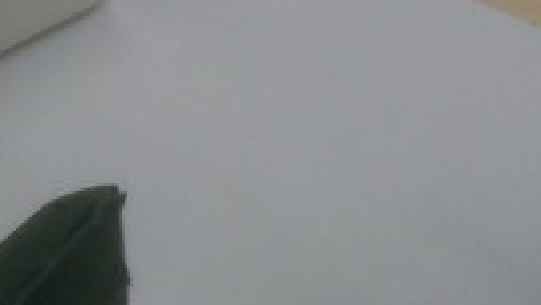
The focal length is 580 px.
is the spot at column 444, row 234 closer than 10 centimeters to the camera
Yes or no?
No.
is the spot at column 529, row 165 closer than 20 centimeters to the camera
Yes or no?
No.
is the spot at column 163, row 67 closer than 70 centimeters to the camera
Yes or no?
Yes.
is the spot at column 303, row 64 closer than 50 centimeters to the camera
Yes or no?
Yes.
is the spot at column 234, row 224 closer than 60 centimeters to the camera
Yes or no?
Yes.
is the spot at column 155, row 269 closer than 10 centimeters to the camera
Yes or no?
No.
